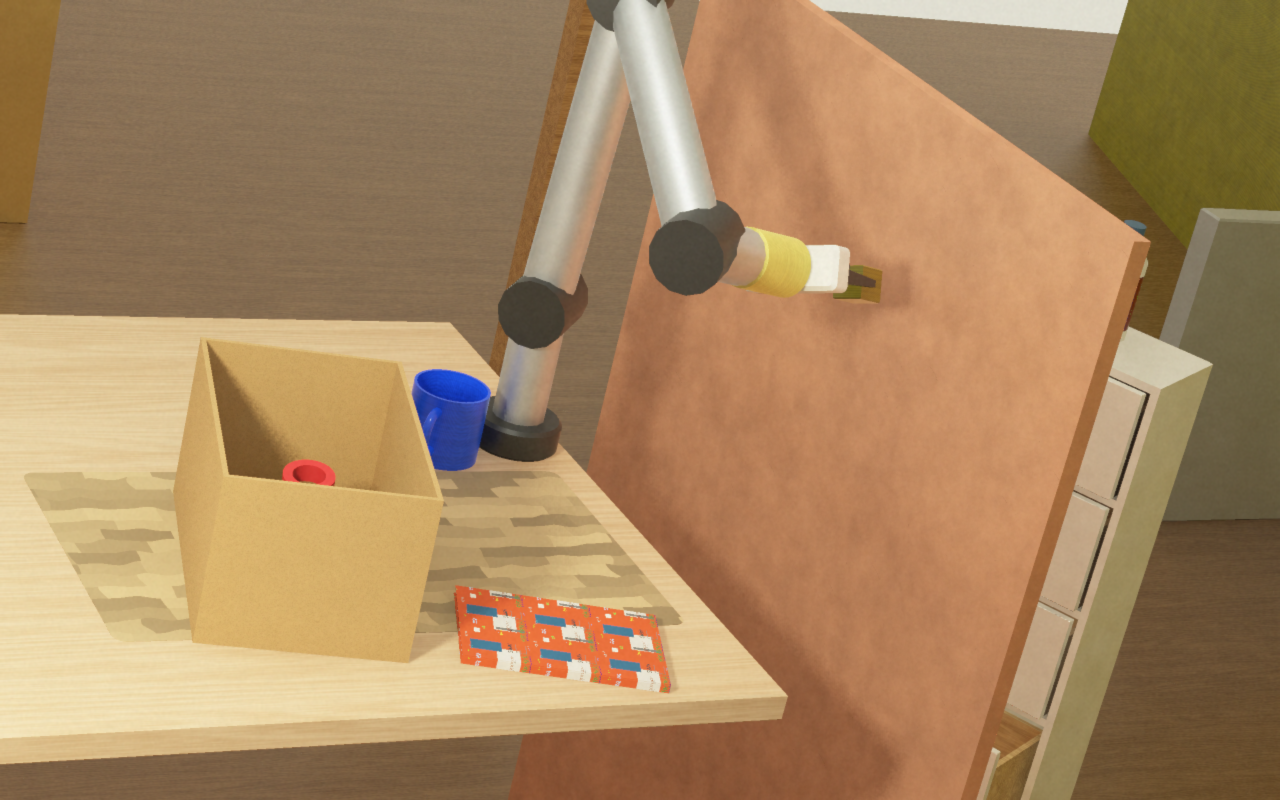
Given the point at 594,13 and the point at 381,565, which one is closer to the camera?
the point at 381,565

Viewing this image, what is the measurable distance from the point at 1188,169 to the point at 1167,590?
213.9 centimetres

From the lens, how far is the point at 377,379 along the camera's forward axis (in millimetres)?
2928

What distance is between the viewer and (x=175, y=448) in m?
3.032

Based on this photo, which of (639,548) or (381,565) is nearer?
(381,565)

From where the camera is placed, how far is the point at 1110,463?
12.563 feet

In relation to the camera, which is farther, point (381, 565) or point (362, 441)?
point (362, 441)

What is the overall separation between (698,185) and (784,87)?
18.62 inches

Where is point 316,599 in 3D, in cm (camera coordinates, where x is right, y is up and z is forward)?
(-29.4, -18.1, 268.4)

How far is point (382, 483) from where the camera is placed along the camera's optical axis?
292.6 cm

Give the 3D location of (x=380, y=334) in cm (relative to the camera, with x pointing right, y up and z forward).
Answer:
(-30.0, 7.6, 342.2)

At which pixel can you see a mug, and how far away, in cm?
[451, 416], 310.0 cm

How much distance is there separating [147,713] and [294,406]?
1.521ft

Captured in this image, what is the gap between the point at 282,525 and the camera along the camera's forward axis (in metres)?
2.644

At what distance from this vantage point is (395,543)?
2675 millimetres

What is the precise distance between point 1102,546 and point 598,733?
0.722 metres

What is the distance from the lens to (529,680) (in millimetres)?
2755

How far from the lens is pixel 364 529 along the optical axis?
8.736ft
